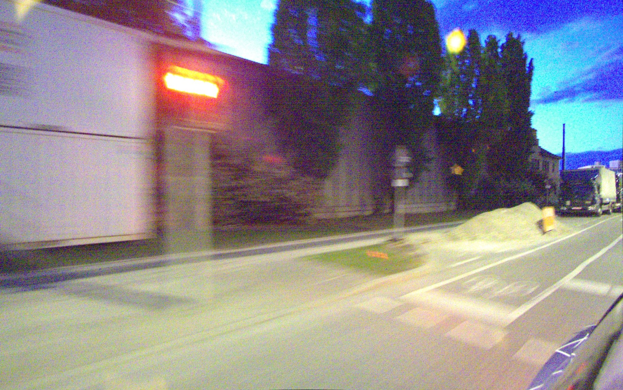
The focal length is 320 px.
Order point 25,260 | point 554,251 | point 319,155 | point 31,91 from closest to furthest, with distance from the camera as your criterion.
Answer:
point 25,260 < point 31,91 < point 554,251 < point 319,155

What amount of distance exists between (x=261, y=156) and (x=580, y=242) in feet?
39.3

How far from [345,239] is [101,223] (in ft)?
22.8

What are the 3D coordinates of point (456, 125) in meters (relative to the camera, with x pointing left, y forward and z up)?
(-12.10, 26.16, 5.10)

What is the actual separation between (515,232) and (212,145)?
38.9 feet

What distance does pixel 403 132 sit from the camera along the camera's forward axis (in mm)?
19845

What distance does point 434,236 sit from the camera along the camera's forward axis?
11737 millimetres

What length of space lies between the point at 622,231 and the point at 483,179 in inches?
812

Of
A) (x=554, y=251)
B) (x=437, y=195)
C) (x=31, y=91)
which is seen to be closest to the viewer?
(x=31, y=91)

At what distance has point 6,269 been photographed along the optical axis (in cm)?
614

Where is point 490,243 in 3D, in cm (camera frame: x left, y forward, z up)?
(-593, 1045, -164)

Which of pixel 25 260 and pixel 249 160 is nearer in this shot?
pixel 25 260

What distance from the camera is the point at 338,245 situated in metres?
9.64

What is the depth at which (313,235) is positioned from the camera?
37.5 ft

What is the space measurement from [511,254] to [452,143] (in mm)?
20042

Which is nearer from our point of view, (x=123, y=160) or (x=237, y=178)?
(x=123, y=160)

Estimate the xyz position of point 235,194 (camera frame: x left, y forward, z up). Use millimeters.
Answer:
(2987, 13292, -139)

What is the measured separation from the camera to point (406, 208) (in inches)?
965

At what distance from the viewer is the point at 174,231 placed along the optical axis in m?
11.9

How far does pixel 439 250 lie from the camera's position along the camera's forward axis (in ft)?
30.7

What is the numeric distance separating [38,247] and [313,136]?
11.1 m

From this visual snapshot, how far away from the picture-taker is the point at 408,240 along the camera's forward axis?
414 inches

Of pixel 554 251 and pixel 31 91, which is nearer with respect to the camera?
pixel 31 91
